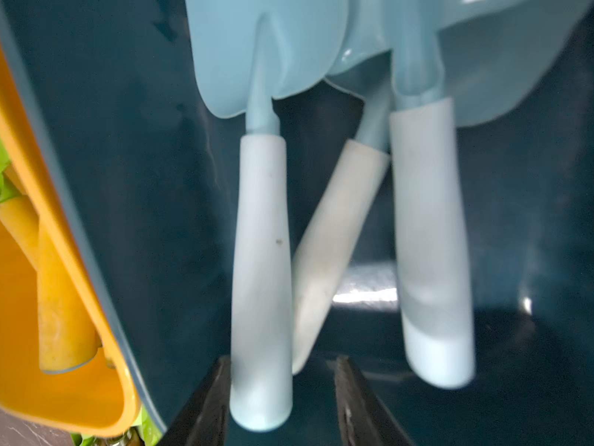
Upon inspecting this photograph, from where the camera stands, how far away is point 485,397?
0.374ft

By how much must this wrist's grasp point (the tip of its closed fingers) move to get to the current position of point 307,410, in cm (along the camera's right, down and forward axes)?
(1.0, 3.5, 2.8)

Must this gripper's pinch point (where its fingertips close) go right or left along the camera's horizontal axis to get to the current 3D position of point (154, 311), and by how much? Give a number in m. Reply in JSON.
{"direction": "left", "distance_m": 0.053}

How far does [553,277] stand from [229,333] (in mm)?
144

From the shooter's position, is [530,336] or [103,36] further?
[530,336]

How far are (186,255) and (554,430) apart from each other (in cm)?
15.4

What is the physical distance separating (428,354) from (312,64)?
107 mm

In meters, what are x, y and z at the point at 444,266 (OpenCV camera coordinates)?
(0.050, 0.014, 0.088)

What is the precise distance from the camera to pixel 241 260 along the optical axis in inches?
3.61

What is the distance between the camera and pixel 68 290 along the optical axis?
124 mm

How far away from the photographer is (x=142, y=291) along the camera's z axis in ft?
0.31

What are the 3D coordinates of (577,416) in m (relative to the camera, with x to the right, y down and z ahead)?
(0.097, 0.062, 0.092)

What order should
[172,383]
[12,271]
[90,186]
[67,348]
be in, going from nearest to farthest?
[90,186] < [172,383] < [67,348] < [12,271]

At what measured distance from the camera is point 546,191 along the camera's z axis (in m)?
0.10

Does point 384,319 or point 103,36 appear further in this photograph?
point 384,319

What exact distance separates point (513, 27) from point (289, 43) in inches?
2.58

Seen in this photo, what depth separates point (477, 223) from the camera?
0.11 m

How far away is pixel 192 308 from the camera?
0.12 metres

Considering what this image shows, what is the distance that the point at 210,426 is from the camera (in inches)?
2.70

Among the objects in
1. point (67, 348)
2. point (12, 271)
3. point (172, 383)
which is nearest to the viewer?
point (172, 383)

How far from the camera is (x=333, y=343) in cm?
14.0

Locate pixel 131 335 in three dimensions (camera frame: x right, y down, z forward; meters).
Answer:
(-0.062, 0.039, 0.090)

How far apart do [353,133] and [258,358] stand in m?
0.09

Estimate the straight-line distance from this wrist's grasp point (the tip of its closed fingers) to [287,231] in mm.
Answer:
48

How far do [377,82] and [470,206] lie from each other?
60mm

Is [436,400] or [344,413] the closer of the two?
[344,413]

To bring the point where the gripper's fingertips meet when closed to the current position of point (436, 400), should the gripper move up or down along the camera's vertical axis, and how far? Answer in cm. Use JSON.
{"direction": "down", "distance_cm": 2.7}
